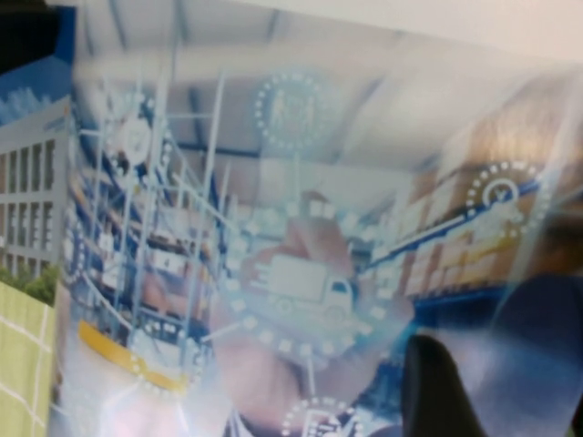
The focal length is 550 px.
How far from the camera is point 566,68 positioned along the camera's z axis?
0.116 m

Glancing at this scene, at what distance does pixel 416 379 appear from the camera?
97 mm

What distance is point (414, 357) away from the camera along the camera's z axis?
10.7 centimetres

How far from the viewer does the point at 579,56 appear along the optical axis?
11.4 cm

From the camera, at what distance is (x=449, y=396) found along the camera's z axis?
0.092 m

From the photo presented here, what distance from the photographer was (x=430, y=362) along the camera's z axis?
0.337 ft

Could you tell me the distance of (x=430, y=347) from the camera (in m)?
0.111
